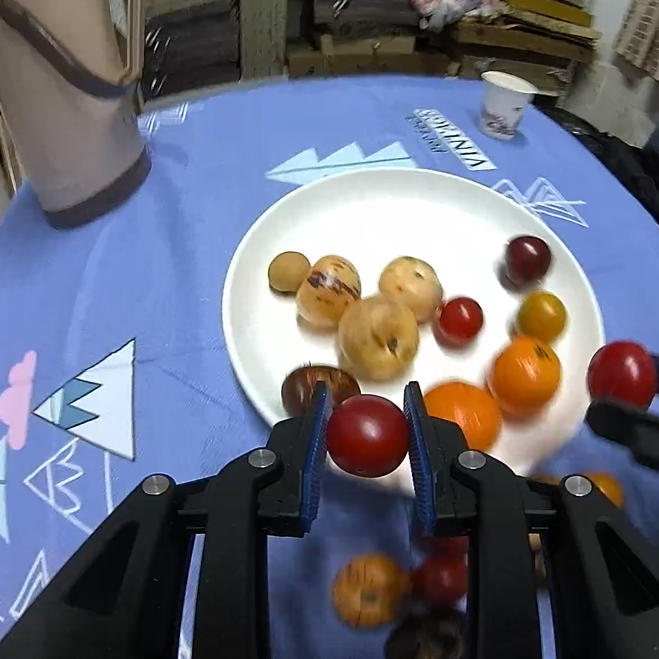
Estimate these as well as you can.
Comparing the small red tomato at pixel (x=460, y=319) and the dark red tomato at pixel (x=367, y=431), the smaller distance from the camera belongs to the dark red tomato.
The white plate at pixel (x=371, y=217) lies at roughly twenty-nine centimetres from the camera.
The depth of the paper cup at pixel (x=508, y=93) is thirty-seven centimetres.
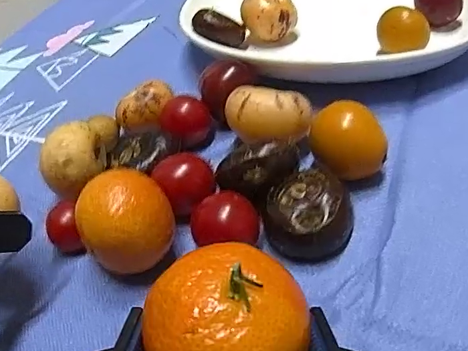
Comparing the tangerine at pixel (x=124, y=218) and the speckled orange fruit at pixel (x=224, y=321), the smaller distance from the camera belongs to the speckled orange fruit.
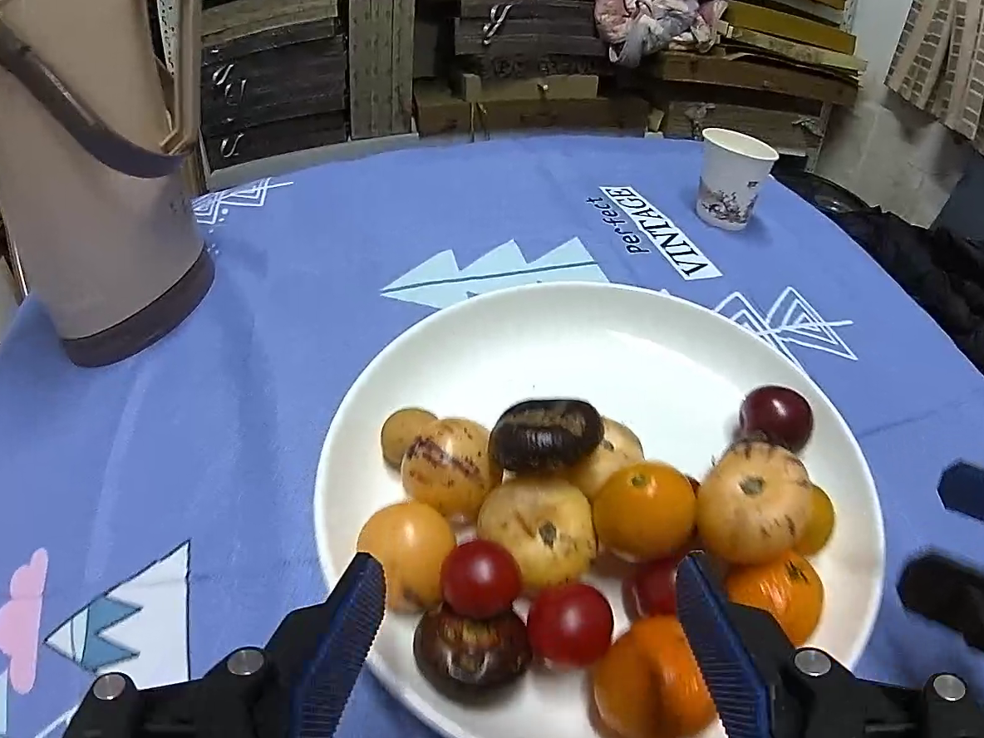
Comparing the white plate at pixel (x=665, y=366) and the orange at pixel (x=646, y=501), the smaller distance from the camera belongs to the orange.
